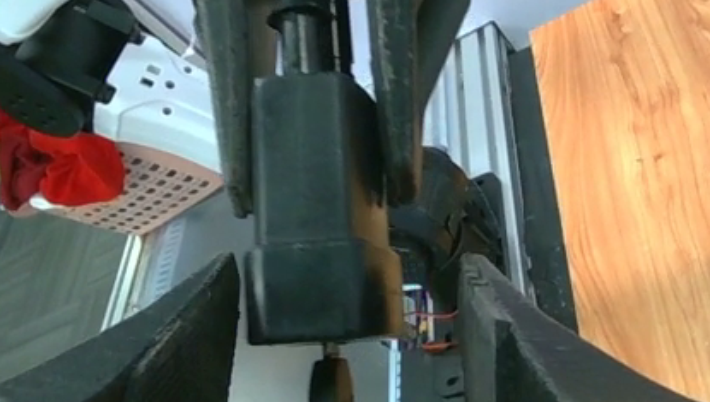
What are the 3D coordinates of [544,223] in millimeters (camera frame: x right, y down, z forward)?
(160, 18, 615)

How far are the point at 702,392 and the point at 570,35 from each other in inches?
14.82

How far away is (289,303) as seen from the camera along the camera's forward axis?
12.1cm

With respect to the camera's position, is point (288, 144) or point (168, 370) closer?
point (168, 370)

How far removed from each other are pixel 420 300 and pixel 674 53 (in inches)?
11.91

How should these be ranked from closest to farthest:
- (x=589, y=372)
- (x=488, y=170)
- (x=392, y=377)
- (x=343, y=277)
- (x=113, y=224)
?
(x=589, y=372) < (x=343, y=277) < (x=392, y=377) < (x=488, y=170) < (x=113, y=224)

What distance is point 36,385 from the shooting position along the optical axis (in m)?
0.083

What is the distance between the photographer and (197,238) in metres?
0.930

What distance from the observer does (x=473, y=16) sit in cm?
79.2

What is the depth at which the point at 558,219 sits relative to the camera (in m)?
0.605

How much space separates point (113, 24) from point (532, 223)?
365 millimetres

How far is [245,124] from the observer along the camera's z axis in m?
0.142

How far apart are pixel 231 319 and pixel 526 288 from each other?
486 mm

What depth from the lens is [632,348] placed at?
0.501 meters

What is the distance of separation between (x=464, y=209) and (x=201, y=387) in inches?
18.61

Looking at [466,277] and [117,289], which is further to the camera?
[117,289]

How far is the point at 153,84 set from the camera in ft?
1.570

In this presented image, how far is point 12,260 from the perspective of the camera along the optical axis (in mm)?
3543

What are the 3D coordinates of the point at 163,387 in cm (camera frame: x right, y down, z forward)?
(-2.4, 2.4, 9.5)

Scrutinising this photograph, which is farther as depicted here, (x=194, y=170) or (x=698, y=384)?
(x=194, y=170)

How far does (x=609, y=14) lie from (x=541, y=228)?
0.230 metres

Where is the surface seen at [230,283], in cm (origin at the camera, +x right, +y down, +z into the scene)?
(-2.2, 1.4, 13.2)

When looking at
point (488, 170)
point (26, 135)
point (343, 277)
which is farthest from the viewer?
point (26, 135)
